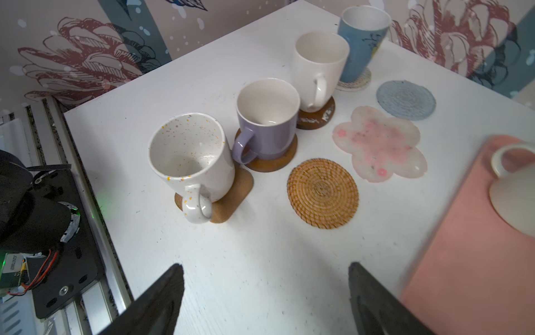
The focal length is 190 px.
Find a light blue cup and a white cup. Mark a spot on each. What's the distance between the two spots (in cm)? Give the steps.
Light blue cup: pixel (365, 22), depth ≈ 35.2 cm
White cup: pixel (190, 159), depth ≈ 29.4 cm
Offset across the image ≈ 38.8 cm
Depth offset = 35.2 − 29.4 = 5.8 cm
Straight-line distance = √(offset across the image² + depth offset²) = √(38.8² + 5.8²) = 39.2 cm
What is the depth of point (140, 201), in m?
0.292
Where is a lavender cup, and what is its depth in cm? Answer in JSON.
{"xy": [268, 102], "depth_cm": 29.7}
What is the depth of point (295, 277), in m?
0.239
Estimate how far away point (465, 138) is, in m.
0.334
